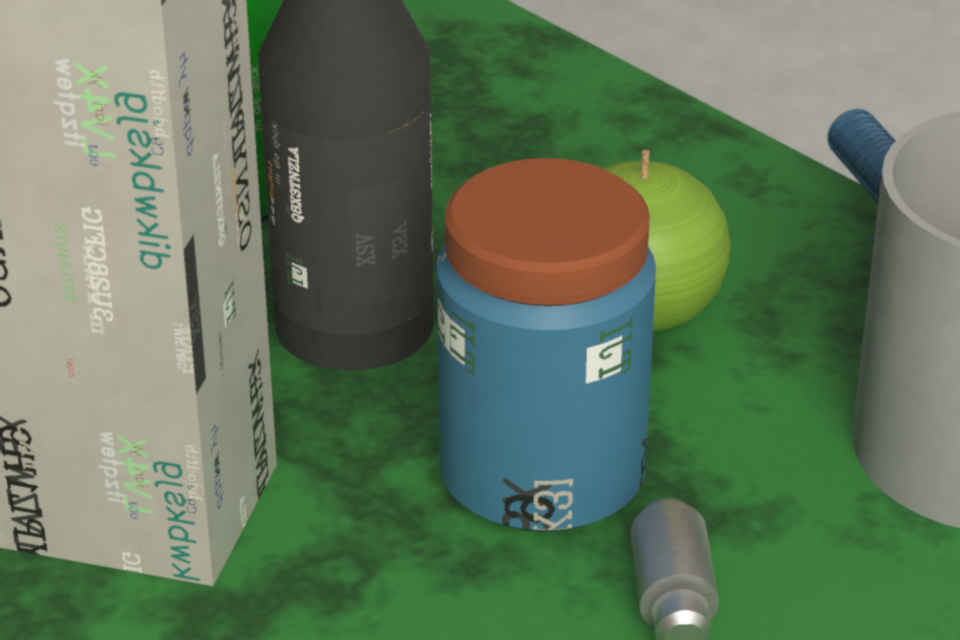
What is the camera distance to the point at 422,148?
30.09 inches

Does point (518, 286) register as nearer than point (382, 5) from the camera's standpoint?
Yes

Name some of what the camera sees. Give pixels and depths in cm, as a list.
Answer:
- jar [545,343]: 68.0 cm

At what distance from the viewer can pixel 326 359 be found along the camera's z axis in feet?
2.609

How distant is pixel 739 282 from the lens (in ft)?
2.750

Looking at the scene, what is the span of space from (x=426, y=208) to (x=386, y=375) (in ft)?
0.192

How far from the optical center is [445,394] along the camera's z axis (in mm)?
717

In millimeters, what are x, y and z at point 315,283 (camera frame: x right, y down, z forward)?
(-54, -12, 778)

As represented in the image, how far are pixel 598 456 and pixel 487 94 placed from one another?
271mm

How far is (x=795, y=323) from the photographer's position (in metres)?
0.818

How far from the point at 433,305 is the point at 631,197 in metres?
0.135

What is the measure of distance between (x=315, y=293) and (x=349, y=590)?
0.380ft

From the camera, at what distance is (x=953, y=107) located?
2.413 metres

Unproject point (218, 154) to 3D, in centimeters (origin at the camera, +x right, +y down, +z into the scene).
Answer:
(-7.2, -4.6, 65.5)

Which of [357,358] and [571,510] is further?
[357,358]

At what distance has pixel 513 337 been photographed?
2.235ft

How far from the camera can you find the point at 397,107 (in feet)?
2.442
